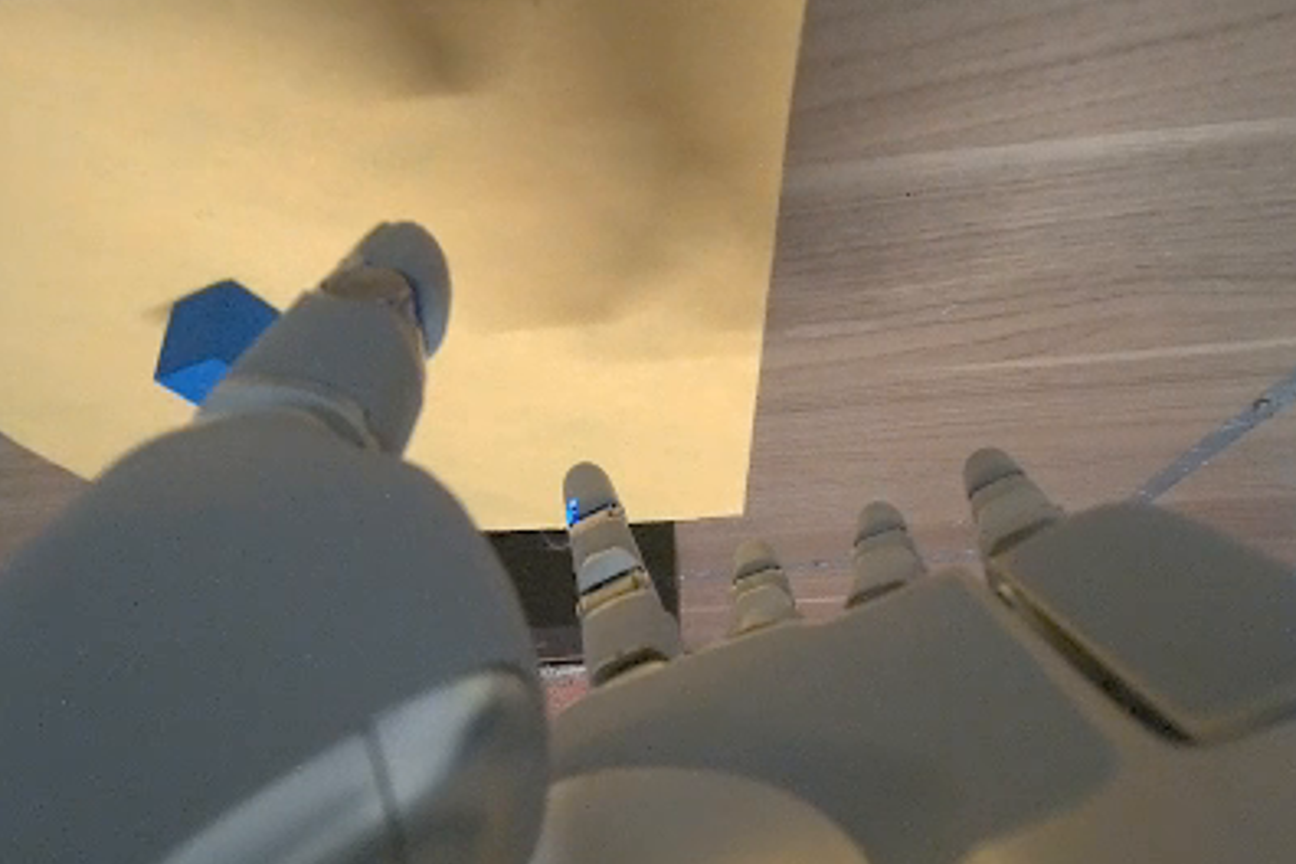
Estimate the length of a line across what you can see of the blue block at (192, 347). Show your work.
Real span ≈ 3.5 cm
Edge pixels: (162, 382), (244, 289)
Span in the image = √((244 − 162)² + (382 − 289)²) = 124 px
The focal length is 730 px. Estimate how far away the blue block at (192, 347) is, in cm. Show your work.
Depth = focal length × real span ÷ span in the image = 730 × 3.5 ÷ 124 = 20.6 cm
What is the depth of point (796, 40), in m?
0.161
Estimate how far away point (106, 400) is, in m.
0.273
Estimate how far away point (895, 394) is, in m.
0.303
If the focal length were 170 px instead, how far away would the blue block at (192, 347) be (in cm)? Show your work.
Depth = focal length × real span ÷ span in the image = 170 × 3.5 ÷ 124 = 4.8 cm
